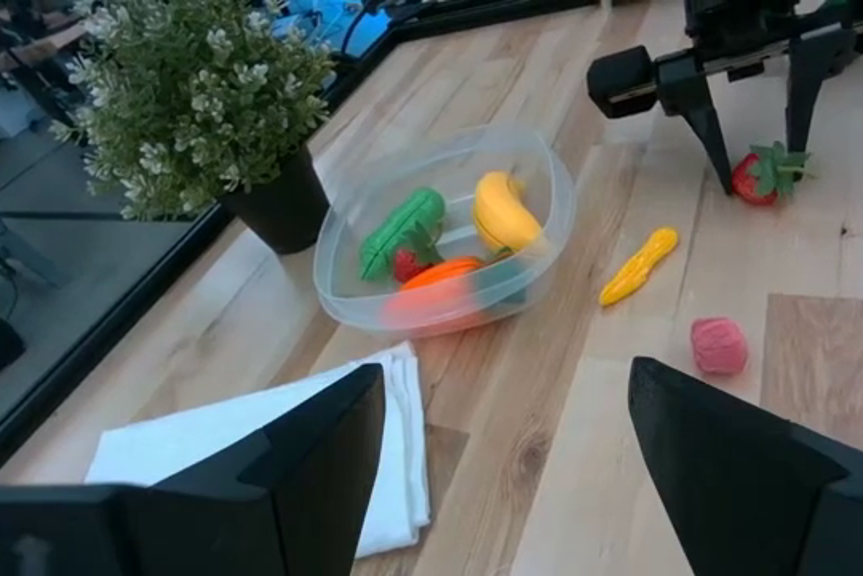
Answer: to be horizontally centred in the photo, the yellow banana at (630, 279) moves left.
Increasing the gripper's distance from the red strawberry at (406, 266) requires a lateral move to the right.
